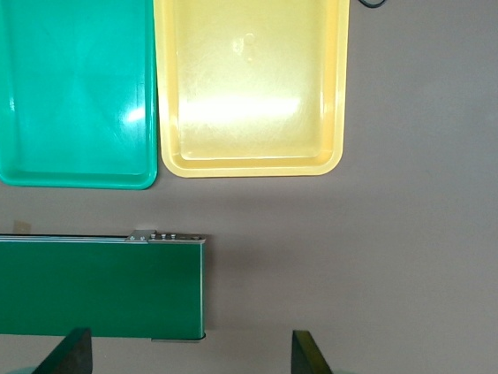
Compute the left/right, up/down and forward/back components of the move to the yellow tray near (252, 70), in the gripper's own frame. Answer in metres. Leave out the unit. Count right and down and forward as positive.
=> [0.065, -0.230, 0.365]
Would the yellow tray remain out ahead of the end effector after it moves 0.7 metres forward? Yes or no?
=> no
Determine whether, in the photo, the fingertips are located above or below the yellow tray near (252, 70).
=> below
